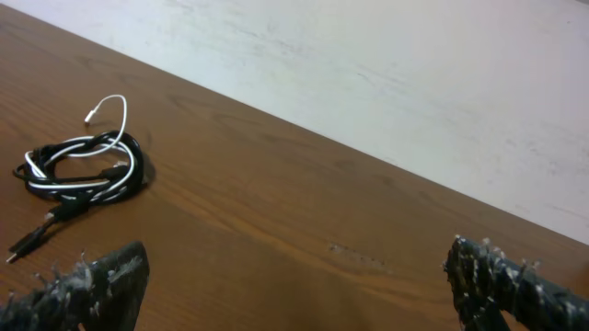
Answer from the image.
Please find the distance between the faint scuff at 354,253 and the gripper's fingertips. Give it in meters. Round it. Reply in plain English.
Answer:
Distance from the fingertips to the faint scuff at 354,253: 0.28 m.
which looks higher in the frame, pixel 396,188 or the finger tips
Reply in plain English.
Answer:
In the frame, pixel 396,188 appears higher than the finger tips.
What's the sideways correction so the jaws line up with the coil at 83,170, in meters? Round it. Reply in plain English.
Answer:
The horizontal offset in the image from the tool tip to the coil at 83,170 is 0.23 m to the left.
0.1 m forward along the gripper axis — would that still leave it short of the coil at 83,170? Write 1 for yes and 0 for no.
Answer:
1
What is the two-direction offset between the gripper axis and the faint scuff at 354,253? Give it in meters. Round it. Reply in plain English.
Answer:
To line the gripper up with the faint scuff at 354,253 in its own frame, it should move 0.07 m to the right and 0.17 m down.
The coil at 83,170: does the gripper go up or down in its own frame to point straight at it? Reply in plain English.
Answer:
In the end effector's frame, the vertical direction toward the coil at 83,170 is down.
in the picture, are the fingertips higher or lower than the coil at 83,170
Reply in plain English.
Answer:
In the picture, the fingertips appear lower than the coil at 83,170.
